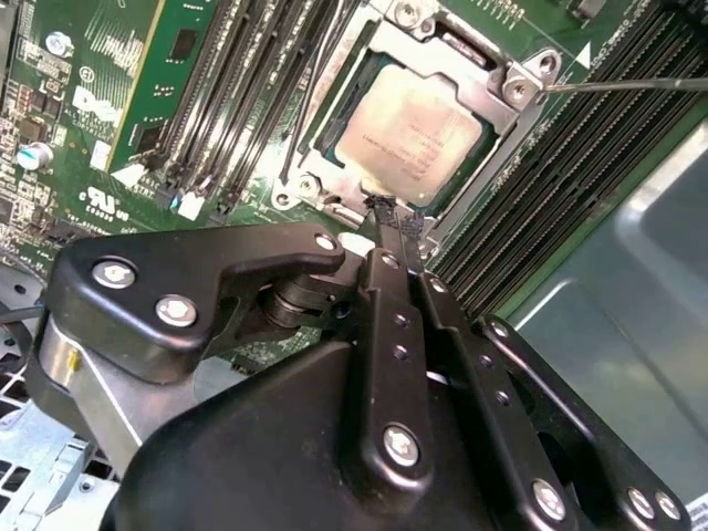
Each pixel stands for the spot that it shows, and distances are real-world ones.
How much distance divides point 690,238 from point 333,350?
138 millimetres

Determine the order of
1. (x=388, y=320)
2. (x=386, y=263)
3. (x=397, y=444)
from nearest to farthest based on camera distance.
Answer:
(x=397, y=444)
(x=388, y=320)
(x=386, y=263)

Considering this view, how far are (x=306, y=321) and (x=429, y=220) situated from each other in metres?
0.079

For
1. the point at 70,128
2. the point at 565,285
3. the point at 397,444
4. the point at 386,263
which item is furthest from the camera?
the point at 565,285

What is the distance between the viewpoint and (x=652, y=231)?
164mm

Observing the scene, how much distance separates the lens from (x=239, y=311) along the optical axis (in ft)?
0.325

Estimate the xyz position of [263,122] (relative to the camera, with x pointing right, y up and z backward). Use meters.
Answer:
(-0.032, 0.052, -0.161)

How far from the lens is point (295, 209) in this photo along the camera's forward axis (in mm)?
181

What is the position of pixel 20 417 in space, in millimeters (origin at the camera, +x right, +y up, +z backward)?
(-162, -76, -212)

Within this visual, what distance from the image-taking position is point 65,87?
0.158 metres

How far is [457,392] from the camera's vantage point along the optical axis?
89mm

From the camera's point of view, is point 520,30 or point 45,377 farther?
point 520,30

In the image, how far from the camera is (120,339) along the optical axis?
0.066 meters

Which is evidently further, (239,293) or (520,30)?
(520,30)

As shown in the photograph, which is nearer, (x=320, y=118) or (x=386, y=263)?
(x=386, y=263)

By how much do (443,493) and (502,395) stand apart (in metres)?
0.027

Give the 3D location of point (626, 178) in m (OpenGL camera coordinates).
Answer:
(0.108, 0.033, -0.171)

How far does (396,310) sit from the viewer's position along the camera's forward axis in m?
0.097

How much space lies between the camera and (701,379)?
0.123 meters

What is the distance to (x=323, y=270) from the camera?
0.368 ft

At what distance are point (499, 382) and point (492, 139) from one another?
0.334ft

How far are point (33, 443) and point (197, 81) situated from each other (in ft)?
0.614

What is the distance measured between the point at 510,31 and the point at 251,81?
9.0 centimetres
